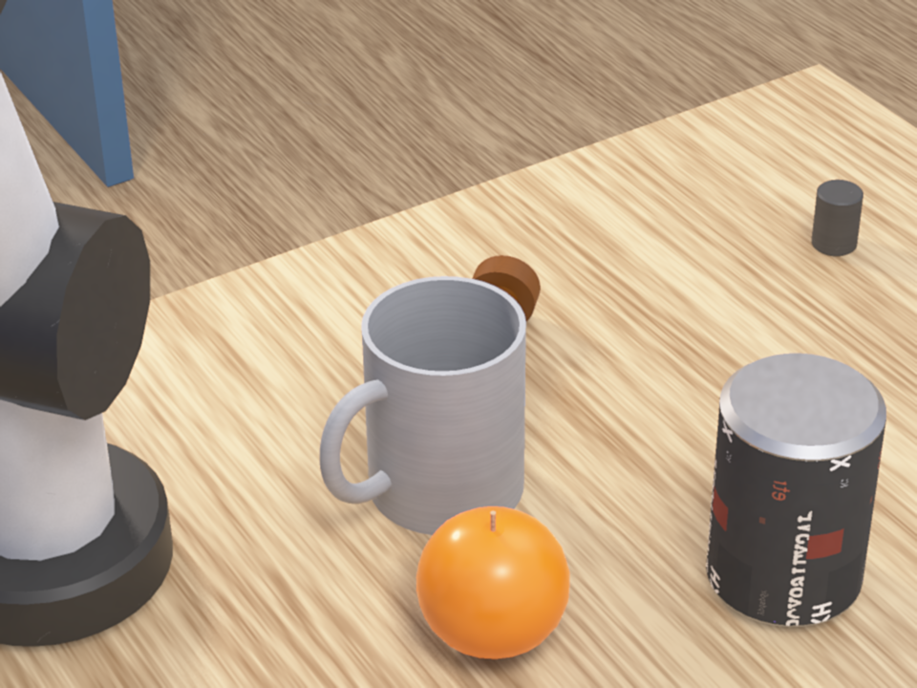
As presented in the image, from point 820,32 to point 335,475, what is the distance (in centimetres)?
205.4

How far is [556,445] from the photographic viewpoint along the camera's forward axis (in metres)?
1.099

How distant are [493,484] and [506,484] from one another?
10 millimetres

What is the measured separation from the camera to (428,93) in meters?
2.808

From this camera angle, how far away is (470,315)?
105.5 centimetres

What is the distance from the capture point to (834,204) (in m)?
1.208

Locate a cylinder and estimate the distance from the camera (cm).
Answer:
(837, 217), 121.3 cm

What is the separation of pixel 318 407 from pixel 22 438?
220 mm

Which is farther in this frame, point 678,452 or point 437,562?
point 678,452

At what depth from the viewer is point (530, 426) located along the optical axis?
43.77 inches

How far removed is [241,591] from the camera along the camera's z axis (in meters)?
1.016

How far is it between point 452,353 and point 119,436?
0.182 metres

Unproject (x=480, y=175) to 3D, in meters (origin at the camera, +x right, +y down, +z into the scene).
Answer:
(0.028, -0.209, 2.650)

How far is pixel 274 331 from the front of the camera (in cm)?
117.9

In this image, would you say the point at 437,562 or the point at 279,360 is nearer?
the point at 437,562

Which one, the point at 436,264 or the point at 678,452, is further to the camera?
the point at 436,264

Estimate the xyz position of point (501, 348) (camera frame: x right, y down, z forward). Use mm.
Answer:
(21, 2, 1053)

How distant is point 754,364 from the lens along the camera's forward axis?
973 mm
